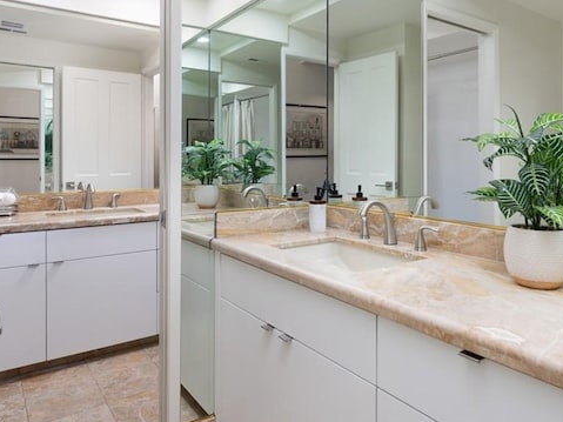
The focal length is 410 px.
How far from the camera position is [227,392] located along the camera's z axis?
5.68 ft

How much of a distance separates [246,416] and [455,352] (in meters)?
1.00

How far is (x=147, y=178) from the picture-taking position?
311cm

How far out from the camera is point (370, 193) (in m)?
2.07

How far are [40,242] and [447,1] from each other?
228cm

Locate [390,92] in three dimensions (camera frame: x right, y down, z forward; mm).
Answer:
(503, -552, 1922)

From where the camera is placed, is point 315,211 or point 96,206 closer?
point 315,211

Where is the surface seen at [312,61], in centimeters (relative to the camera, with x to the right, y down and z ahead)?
(16, -79, 215)

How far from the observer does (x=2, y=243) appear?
6.94 ft

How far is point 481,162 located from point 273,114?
1.05 m

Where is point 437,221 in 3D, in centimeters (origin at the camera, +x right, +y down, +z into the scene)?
(59, 4, 162)

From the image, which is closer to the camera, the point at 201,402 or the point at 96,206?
the point at 201,402

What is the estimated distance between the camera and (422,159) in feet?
5.75

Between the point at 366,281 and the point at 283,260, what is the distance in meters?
0.34

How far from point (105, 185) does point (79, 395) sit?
1408 millimetres

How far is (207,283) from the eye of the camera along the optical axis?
1823 millimetres

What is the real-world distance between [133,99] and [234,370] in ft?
7.17

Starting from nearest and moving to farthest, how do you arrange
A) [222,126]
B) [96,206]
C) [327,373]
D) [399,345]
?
[399,345], [327,373], [222,126], [96,206]

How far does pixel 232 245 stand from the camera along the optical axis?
167cm

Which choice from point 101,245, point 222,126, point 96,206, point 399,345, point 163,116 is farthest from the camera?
point 96,206

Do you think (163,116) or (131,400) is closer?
(163,116)

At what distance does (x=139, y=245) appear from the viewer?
259cm

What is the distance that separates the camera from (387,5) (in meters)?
1.87
